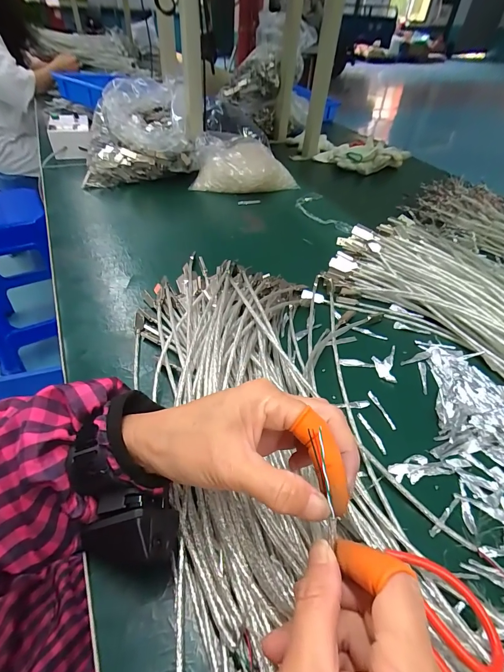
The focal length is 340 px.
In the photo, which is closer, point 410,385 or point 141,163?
point 410,385

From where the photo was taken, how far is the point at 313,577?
15.9cm

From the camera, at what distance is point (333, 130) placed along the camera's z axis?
1245 millimetres

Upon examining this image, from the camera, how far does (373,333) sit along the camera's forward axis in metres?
0.441

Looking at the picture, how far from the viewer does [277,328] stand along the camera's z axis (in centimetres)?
43.9

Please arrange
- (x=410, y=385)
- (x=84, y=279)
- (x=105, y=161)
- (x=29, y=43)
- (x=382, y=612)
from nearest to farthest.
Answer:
(x=382, y=612)
(x=410, y=385)
(x=84, y=279)
(x=105, y=161)
(x=29, y=43)

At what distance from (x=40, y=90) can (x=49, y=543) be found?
176.0 centimetres

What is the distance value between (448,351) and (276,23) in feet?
3.389

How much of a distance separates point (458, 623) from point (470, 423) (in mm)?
184

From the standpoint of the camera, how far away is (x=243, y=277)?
465mm

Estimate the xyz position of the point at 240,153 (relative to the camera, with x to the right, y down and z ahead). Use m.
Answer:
(-0.024, -0.380, 0.703)

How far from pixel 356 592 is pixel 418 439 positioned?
0.204 meters

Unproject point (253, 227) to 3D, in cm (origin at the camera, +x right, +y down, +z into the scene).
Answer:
(0.2, -22.4, 69.3)

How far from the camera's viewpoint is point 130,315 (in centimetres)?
43.7

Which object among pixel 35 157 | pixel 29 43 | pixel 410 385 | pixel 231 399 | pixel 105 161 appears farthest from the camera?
pixel 29 43

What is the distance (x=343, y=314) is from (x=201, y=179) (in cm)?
47.2

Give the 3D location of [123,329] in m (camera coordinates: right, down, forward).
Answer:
(-0.160, -0.009, 0.419)

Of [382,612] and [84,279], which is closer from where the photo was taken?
[382,612]

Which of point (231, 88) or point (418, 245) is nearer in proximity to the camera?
point (418, 245)

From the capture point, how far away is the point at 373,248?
49.7cm

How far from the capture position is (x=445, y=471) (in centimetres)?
31.3

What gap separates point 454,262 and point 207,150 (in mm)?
547

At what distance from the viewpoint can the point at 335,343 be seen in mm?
420
